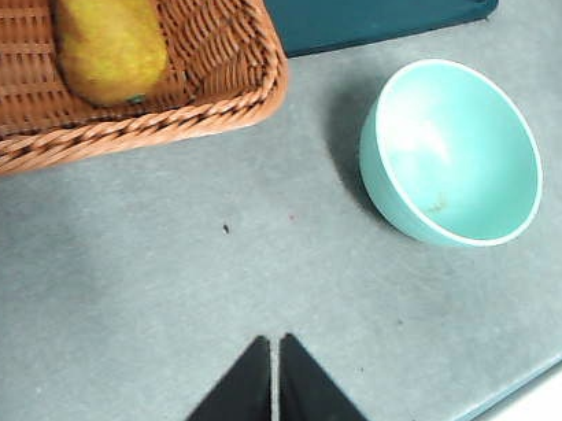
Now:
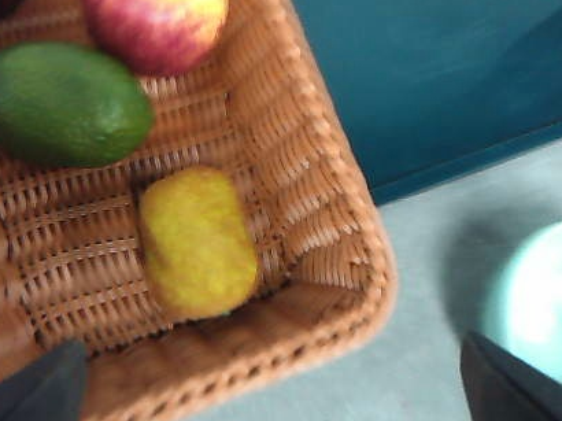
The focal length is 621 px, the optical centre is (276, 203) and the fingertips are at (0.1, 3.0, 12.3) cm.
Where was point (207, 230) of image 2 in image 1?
[122, 12]
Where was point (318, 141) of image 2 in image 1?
out of view
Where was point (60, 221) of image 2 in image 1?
out of view
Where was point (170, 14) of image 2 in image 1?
out of view
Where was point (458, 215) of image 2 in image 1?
[340, 76]
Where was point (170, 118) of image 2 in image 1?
out of view
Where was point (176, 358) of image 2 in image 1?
[89, 124]
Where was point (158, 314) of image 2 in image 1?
[71, 108]
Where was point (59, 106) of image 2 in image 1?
out of view
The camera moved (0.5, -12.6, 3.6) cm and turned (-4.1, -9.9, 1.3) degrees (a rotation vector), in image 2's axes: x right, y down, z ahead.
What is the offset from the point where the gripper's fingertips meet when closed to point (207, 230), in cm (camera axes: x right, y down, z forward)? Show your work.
Same point in image 1: (122, 12)
Lens distortion: small
Without the rotation = (122, 12) rotated by (4.1, 9.9, -1.3) degrees = (225, -29)
Disparity in y = -29 - 230 = -259 px
Pixels from centre = -29 - 203 = -232 px
Depth = (focal length * move down - pixels from centre * move ahead) / disparity = (621 * (-12.6) - (-232) * 3.6) / (-259) = (-7824.6 - (-835.2)) / (-259) = -6989.4 / (-259) = 27.0 cm
Right of the camera = (x - centre x) * depth / focal length = (207 - 276) * 27.0 / 621 = -3.0 cm
Down from the camera = (y - centre y) * depth / focal length = (230 - 203) * 27.0 / 621 = 1.2 cm
Offset = (right, down, depth) - fingertips = (-3.0, 1.2, 27.0) - (0.1, 3.0, 12.3) = (-3.1, -1.8, 14.7) cm
Between the fingers? no
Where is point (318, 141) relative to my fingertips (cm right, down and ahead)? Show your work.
Same point in image 1: out of view, so can't triangulate
Estimated depth ≈ 29.5 cm
Right of the camera = (x - centre x) * depth / focal length = (318 - 276) * 29.5 / 621 = 2.0 cm
Down from the camera = (y - centre y) * depth / focal length = (141 - 203) * 29.5 / 621 = -2.9 cm
Offset = (right, down, depth) - fingertips = (2.0, -2.9, 29.5) - (0.1, 3.0, 12.3) = (1.9, -5.9, 17.2) cm
Between the fingers? no
